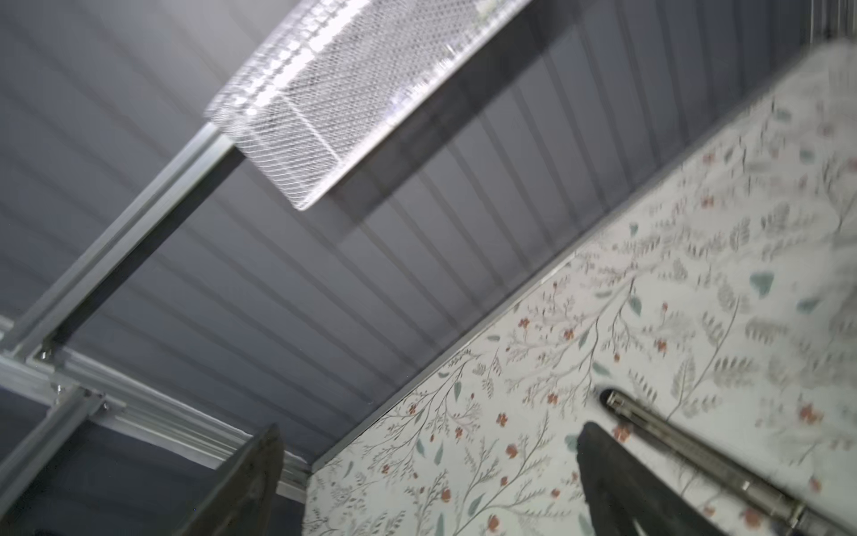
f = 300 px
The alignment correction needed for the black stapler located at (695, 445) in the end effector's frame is 24 centimetres right and 16 centimetres down.
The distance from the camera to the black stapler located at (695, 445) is 26 centimetres.
